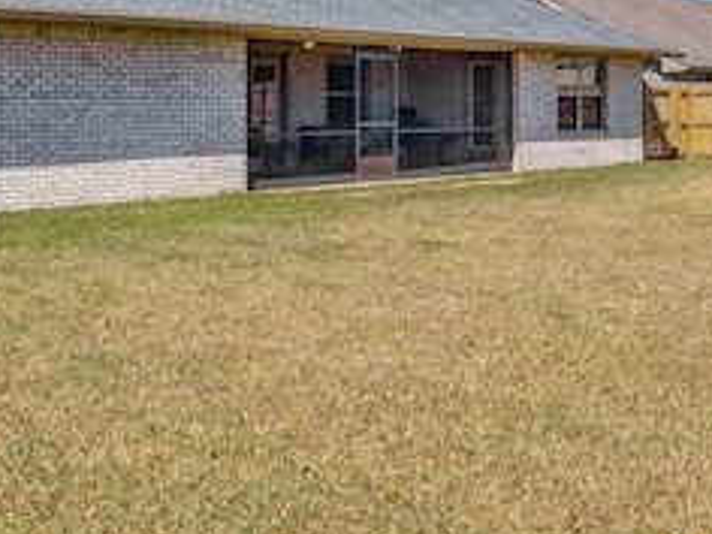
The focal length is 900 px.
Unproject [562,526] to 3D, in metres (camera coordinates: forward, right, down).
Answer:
(3.62, 0.72, 0.92)

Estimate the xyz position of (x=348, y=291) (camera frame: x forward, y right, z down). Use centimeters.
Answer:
(752, -9, 17)

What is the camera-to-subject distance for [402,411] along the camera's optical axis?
474 centimetres

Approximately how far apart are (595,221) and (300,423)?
8318 mm

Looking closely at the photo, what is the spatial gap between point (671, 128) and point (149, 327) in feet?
67.3

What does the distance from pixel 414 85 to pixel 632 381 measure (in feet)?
50.7

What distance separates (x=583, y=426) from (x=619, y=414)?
0.94 ft

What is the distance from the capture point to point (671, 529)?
3.66 m

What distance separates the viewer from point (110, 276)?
7815 mm

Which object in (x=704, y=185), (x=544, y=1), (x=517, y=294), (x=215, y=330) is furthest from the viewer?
(x=544, y=1)

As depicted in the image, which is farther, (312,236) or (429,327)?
(312,236)

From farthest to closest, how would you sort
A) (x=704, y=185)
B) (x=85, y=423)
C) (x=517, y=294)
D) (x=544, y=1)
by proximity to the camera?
(x=544, y=1) > (x=704, y=185) > (x=517, y=294) > (x=85, y=423)

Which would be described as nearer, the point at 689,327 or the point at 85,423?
the point at 85,423

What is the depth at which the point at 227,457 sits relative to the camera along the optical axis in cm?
407

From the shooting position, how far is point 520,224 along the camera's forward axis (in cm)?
1159

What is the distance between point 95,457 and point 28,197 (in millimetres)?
8419

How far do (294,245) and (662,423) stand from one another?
17.9 feet

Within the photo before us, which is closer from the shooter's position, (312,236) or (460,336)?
(460,336)

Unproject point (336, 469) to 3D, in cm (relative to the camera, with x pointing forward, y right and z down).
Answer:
(401, -11, 83)

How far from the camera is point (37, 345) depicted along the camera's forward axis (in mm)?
5662

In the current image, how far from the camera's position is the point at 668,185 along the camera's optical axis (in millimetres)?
17014

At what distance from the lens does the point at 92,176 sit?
40.2ft

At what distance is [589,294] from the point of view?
25.2 ft
